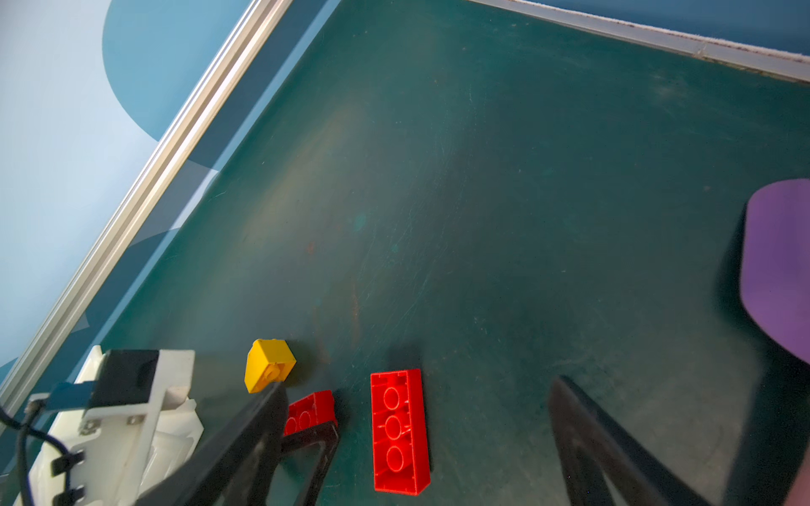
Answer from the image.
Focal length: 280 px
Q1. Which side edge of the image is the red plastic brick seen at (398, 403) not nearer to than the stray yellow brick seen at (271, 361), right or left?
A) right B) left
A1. B

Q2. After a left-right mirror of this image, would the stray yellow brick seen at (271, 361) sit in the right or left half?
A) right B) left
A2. A

